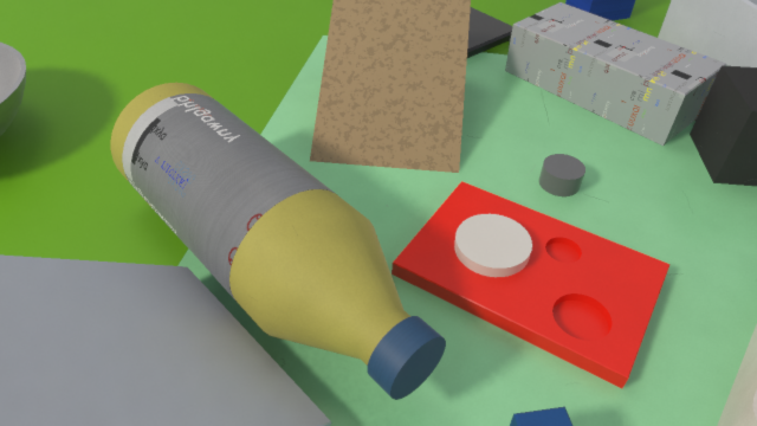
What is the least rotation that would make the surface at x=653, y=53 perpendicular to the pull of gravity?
0°.

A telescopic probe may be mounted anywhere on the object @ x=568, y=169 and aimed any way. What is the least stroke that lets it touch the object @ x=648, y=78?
0.072 m.

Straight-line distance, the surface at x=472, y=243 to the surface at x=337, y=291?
0.096 m.

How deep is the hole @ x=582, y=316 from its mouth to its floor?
0.005 m.

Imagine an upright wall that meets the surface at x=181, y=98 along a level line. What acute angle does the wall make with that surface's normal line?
10°.

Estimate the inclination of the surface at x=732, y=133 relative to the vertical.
1°.

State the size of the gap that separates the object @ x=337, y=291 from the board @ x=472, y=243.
0.018 m.

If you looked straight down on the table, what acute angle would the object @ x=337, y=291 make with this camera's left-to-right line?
48°.

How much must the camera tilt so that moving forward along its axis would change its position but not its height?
43°.

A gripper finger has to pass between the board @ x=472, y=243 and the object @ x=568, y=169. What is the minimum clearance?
0.029 m.

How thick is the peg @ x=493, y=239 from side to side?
0.039 m.

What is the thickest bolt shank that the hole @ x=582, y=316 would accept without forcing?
0.027 m.

